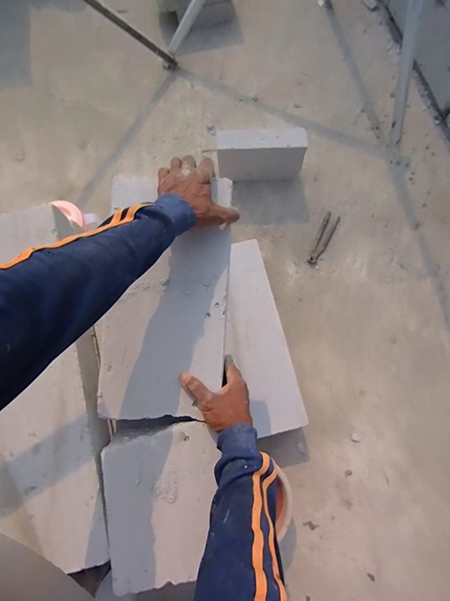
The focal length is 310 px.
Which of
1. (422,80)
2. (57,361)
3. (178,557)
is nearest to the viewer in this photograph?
(178,557)

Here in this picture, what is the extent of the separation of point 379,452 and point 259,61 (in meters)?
1.687

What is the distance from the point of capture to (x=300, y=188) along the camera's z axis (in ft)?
4.153

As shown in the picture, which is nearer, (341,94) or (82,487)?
(82,487)

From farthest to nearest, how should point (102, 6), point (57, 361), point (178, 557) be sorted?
point (102, 6), point (57, 361), point (178, 557)

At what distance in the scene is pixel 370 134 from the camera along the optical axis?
1.294m

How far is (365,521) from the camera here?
1.016 metres

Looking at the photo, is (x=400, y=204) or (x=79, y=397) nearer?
(x=79, y=397)

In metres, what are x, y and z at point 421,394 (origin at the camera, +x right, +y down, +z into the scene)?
(0.693, 0.330, 1.093)

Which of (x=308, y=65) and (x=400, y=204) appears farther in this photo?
(x=308, y=65)

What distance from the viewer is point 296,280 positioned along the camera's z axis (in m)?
1.180

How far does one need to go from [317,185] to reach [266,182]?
0.684 feet

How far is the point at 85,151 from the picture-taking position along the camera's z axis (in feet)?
4.465

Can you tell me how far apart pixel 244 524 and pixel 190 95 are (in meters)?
1.551

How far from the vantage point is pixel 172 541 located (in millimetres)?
467

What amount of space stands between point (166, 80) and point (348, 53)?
0.848 metres

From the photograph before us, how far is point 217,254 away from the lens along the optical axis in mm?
497

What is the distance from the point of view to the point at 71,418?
0.505 m

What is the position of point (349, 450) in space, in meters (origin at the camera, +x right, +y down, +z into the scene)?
(0.426, 0.513, 1.059)

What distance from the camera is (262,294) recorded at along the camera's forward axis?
3.294ft

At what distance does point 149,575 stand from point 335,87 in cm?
174.7

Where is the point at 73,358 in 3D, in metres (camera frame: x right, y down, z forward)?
(-0.253, 0.097, 0.523)

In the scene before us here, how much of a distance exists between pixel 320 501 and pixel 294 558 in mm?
194
